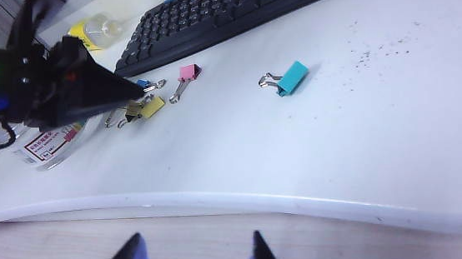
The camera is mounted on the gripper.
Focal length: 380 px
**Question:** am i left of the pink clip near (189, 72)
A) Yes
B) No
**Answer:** B

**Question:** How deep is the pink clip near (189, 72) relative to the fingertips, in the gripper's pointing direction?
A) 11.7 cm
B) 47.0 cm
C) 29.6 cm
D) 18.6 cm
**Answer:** C

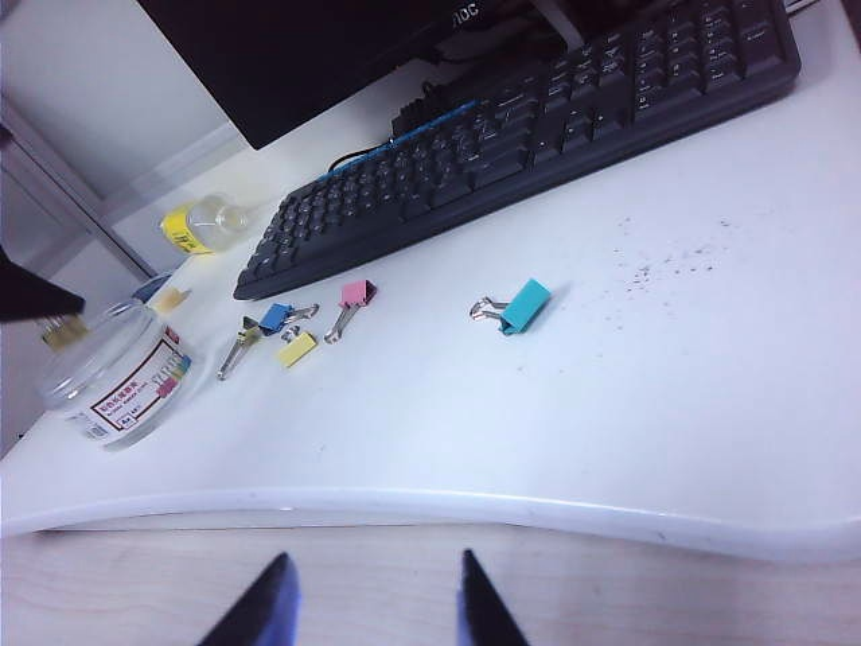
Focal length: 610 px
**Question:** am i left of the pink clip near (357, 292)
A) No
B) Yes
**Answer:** A

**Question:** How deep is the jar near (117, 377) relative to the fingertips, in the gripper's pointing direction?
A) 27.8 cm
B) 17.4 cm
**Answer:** A

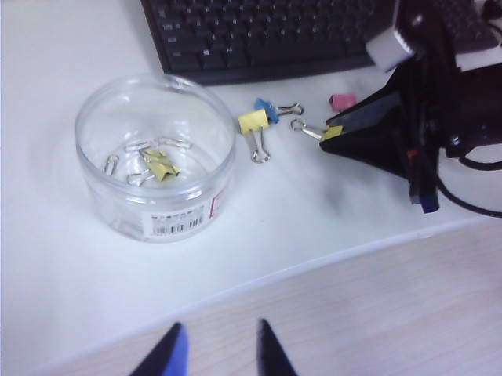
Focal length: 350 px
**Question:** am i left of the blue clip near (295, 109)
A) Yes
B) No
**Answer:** A

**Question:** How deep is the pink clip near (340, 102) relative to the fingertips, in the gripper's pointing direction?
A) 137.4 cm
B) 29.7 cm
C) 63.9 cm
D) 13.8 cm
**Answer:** B

